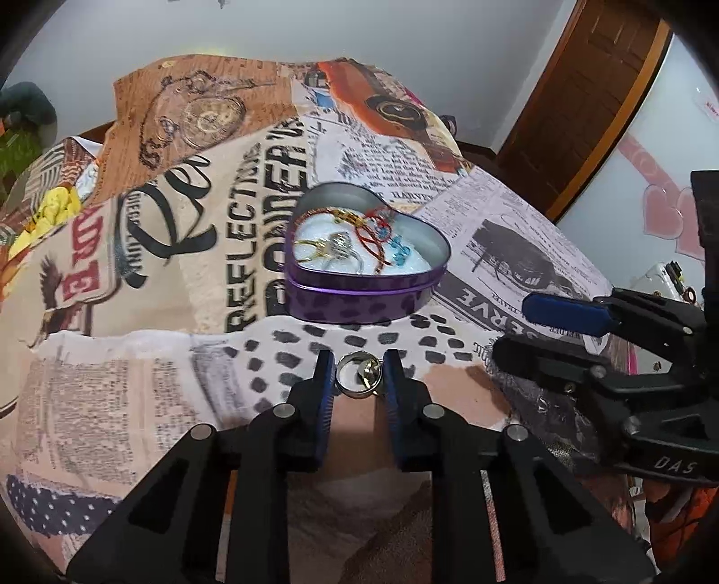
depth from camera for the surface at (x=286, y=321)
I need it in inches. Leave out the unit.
5.4

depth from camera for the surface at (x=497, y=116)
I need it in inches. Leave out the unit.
64.7

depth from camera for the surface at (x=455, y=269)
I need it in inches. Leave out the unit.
7.8

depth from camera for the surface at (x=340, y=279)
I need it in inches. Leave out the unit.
5.0

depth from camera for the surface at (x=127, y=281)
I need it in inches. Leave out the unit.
5.9

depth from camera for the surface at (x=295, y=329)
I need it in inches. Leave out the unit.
5.4

